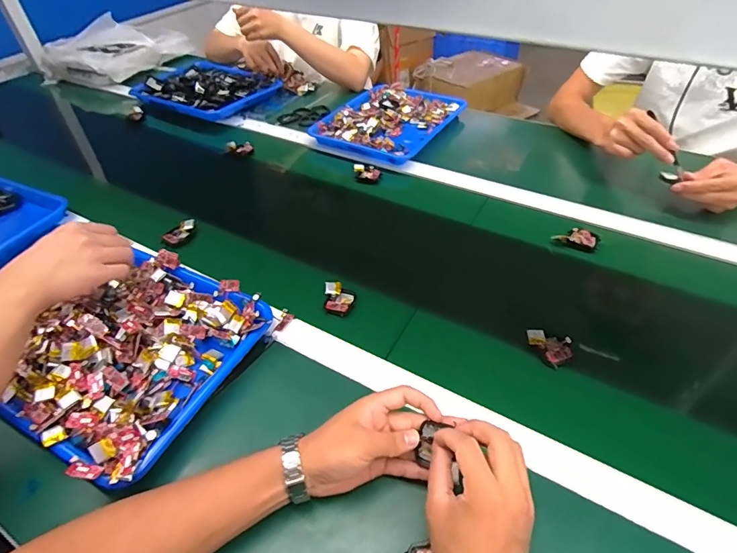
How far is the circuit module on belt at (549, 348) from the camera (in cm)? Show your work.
Edges: (527, 342), (572, 342)
True size ≈ 5.4 cm
Apparent size = 572 - 527 = 45 px
Focal length ≈ 430 px
Distance from the camera = focal length × true size / apparent size = 430 × 5.4 / 45 = 51.6 cm
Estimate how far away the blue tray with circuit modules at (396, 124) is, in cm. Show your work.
Edges: (307, 133), (466, 103)
True size ≈ 36.6 cm
Apparent size = √((466 - 307)² + (133 - 103)²) = 162 px
Distance from the camera = focal length × true size / apparent size = 430 × 36.6 / 162 = 97.1 cm
